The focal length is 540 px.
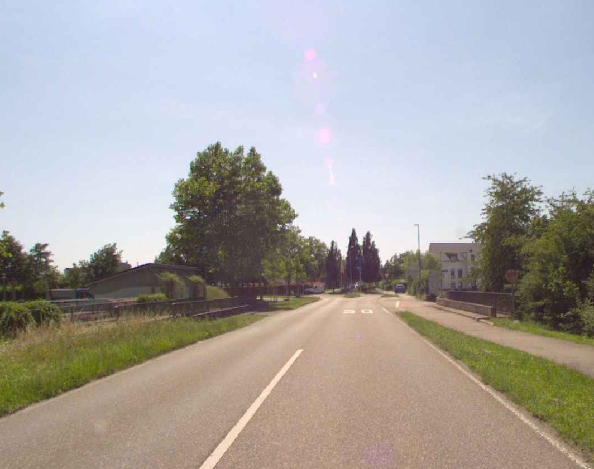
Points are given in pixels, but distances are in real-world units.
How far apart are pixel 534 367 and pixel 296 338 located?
7.37m

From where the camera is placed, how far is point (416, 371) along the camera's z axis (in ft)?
29.3

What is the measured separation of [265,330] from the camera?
18.8 m

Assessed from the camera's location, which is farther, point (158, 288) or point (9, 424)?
point (158, 288)

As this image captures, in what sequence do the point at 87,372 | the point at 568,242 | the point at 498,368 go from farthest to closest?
1. the point at 568,242
2. the point at 87,372
3. the point at 498,368

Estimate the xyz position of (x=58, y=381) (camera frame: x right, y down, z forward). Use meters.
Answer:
(-3.63, 2.28, 8.59)

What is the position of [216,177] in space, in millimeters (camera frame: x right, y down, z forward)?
(-6150, -4354, 44268)

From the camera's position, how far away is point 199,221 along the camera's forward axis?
1667 inches

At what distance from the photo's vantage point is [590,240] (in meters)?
18.8

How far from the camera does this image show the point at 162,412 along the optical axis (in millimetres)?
6531

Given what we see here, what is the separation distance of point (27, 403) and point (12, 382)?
0.71 metres

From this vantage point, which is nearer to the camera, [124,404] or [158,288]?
[124,404]

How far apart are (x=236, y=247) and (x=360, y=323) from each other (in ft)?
69.1

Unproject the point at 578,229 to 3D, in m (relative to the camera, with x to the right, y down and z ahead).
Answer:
(10.43, -0.18, 19.19)

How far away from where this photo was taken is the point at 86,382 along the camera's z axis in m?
9.20

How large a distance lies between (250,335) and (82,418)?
10.3m

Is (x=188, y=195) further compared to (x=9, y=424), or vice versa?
(x=188, y=195)

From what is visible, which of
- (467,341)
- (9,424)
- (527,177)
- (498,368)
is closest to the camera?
(9,424)

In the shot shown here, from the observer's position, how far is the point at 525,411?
5.87 meters

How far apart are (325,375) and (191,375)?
2.32 metres

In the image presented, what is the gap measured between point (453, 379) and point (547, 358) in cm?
311

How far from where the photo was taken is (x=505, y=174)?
3446 cm

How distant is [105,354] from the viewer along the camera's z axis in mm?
10537
